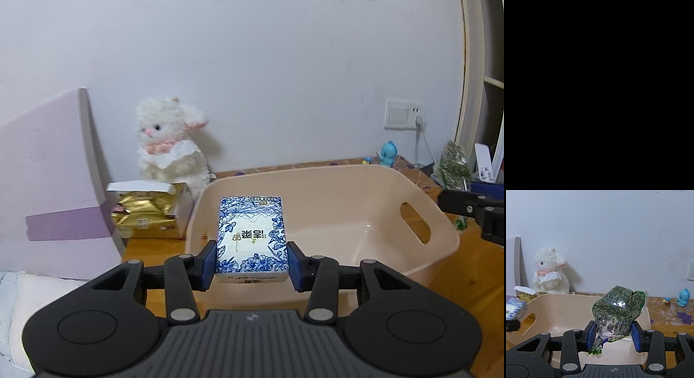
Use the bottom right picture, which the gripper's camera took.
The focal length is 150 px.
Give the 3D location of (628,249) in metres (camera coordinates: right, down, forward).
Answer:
(0.112, -0.140, 0.571)

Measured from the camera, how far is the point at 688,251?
1.669ft

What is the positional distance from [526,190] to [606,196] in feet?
1.381

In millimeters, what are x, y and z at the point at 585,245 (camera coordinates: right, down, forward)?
(-61, -164, 604)

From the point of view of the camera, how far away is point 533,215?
60.1 centimetres

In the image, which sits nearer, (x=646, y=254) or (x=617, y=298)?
(x=617, y=298)

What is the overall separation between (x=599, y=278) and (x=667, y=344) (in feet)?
1.877

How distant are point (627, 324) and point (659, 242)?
19.34 inches

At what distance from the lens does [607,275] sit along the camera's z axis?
634 millimetres

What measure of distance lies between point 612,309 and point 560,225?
56.9cm

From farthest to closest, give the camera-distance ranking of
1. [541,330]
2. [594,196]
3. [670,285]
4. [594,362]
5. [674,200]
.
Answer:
[670,285], [594,196], [674,200], [541,330], [594,362]

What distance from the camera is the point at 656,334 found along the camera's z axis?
3.44 inches

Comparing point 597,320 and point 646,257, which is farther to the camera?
point 646,257

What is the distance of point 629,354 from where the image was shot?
0.327 meters

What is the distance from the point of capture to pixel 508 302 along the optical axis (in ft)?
0.770

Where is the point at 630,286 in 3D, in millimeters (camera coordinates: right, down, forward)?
(132, 8, 627)

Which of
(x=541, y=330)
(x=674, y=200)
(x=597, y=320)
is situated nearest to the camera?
(x=597, y=320)

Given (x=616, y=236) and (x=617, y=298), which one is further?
(x=616, y=236)

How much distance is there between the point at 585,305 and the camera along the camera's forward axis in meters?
0.390

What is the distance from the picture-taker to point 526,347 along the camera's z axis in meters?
0.076

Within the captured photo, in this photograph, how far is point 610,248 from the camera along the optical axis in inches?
23.07

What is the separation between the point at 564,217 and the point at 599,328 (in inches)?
22.65

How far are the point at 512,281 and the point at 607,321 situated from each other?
0.701m
